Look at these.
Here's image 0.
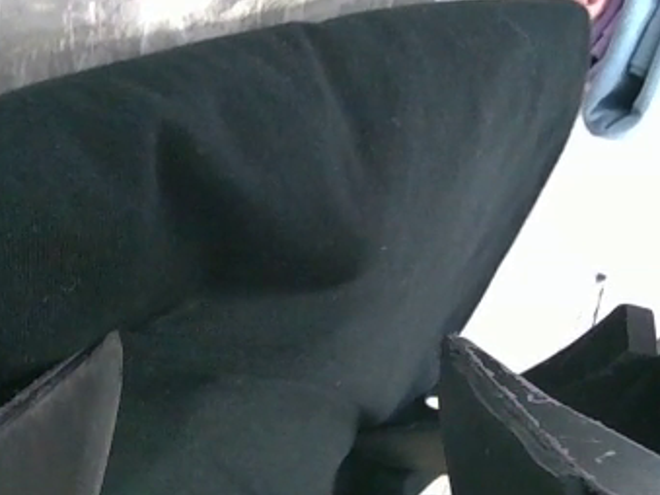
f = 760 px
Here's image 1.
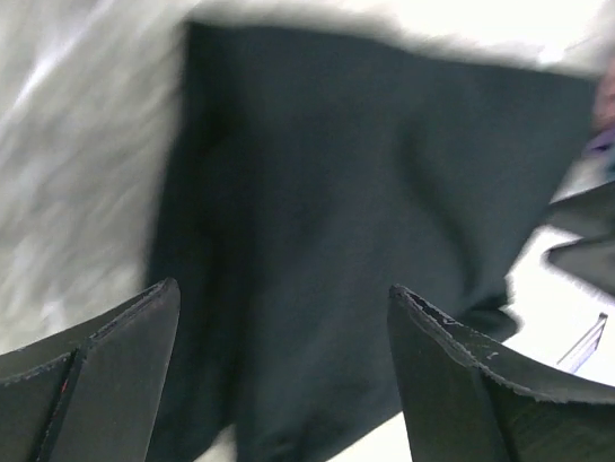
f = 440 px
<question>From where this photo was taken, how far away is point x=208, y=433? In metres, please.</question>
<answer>0.190 m.</answer>
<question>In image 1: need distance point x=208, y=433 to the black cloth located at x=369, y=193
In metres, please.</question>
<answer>0.127 m.</answer>
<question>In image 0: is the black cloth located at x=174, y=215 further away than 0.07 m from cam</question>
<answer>Yep.</answer>
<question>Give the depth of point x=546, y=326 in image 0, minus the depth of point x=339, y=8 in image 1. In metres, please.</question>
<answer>0.438 m.</answer>
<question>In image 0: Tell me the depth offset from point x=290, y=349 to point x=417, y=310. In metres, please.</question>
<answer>0.033 m.</answer>
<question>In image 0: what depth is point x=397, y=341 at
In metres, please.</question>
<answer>0.241 m.</answer>
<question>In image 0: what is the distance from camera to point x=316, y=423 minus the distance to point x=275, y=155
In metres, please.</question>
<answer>0.077 m.</answer>
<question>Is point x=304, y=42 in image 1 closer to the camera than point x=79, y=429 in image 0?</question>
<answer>Nope.</answer>
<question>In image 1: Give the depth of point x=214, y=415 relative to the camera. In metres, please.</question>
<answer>0.191 m.</answer>
